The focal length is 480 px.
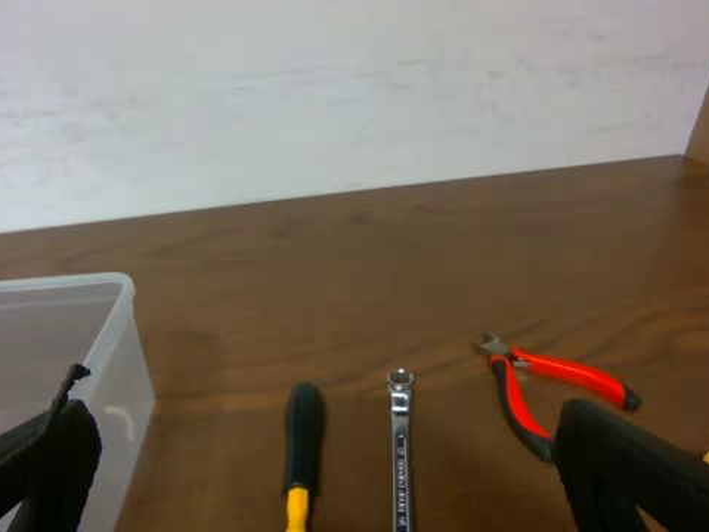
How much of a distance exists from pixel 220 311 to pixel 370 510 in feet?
0.735

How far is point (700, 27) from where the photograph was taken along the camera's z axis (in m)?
0.591

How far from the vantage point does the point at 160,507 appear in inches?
10.30

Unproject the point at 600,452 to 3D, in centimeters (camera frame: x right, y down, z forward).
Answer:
(4.2, 3.2, 8.4)

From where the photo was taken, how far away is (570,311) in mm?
400

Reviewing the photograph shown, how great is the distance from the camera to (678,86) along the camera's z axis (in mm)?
625

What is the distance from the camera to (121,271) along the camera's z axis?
483 mm

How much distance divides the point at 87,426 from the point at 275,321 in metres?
0.316

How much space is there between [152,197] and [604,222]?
0.515 metres

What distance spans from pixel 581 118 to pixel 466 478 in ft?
1.691

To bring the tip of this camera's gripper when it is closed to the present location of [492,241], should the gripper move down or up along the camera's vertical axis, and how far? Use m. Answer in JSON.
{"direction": "up", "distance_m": 0.059}

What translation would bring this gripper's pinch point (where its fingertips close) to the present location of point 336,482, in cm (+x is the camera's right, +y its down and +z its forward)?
(-0.4, 9.0, 17.9)

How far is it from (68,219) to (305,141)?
1.002 ft

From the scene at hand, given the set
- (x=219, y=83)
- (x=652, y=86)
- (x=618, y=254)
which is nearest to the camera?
(x=618, y=254)

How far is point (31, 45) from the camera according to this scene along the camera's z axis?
462 mm

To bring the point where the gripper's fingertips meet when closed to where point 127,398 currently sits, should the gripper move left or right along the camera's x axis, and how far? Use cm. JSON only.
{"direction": "left", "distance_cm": 13.0}

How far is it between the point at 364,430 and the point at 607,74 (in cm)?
54.0

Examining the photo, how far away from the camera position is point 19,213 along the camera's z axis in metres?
0.548

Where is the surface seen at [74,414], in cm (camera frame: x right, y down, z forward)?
(-5.1, 2.7, 8.3)

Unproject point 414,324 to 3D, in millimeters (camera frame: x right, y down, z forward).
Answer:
(48, 47, 393)

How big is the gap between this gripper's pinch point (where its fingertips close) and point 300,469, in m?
0.194

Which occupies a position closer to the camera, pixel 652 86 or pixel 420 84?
pixel 420 84

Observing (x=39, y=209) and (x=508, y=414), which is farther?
(x=39, y=209)

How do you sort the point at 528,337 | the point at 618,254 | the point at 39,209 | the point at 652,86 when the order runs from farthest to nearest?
the point at 652,86
the point at 39,209
the point at 618,254
the point at 528,337

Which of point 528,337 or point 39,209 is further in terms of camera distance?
point 39,209

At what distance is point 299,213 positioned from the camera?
584mm

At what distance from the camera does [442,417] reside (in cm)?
31.2
